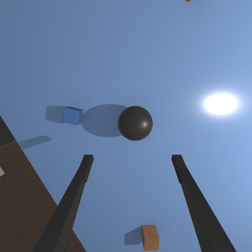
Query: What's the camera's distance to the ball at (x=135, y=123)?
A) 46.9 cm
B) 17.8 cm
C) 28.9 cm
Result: B
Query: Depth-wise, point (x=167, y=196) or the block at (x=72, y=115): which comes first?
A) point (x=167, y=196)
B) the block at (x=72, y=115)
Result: B
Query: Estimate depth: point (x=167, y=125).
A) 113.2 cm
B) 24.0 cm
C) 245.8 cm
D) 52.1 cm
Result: B
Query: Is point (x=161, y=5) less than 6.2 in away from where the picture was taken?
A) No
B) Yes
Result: A
